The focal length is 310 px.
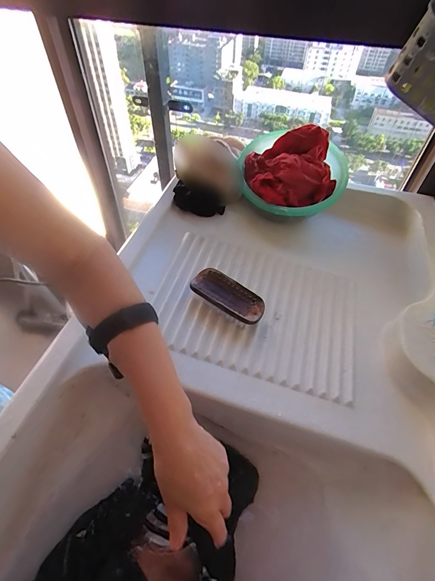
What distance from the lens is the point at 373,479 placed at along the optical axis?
0.432 metres

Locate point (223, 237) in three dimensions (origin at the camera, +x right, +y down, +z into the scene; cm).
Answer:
(1.2, -10.5, 62.7)

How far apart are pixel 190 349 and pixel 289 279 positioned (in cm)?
24.1

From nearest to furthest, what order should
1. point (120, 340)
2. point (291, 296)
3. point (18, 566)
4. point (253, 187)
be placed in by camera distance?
point (120, 340) < point (18, 566) < point (291, 296) < point (253, 187)

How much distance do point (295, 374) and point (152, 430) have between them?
23.6cm

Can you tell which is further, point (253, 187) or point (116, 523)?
point (253, 187)

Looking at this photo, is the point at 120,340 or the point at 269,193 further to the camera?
the point at 269,193

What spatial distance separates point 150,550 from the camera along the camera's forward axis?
39.6 centimetres

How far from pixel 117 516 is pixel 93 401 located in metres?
0.155

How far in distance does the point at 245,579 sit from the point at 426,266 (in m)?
0.597

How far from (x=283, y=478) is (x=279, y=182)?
1.689 feet

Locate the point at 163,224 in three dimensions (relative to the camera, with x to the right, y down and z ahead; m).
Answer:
(-0.117, -0.141, 0.671)

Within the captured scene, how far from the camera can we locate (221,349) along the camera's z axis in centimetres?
46.8

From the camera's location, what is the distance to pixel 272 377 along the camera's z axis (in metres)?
0.450

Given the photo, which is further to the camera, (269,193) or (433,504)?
(269,193)

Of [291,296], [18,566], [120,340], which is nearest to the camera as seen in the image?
[120,340]

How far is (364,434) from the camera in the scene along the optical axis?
1.368ft

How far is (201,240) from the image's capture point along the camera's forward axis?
627 millimetres

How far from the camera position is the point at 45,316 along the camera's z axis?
1.350 meters

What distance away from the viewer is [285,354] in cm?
47.4

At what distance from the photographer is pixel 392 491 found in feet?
1.373

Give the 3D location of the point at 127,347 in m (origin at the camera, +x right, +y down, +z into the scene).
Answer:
(-0.090, 0.057, 0.312)

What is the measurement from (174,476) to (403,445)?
31.4 cm
